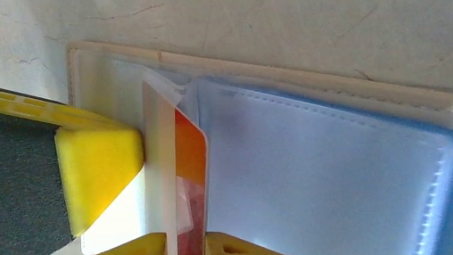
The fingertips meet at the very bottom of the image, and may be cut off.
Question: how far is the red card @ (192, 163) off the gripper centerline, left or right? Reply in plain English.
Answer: Measured sideways from the fingers, the position of the red card @ (192, 163) is 2 millimetres right.

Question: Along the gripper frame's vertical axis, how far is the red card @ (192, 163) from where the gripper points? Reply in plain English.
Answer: In the gripper's frame, the red card @ (192, 163)'s up/down displacement from the approach line is 17 millimetres up.

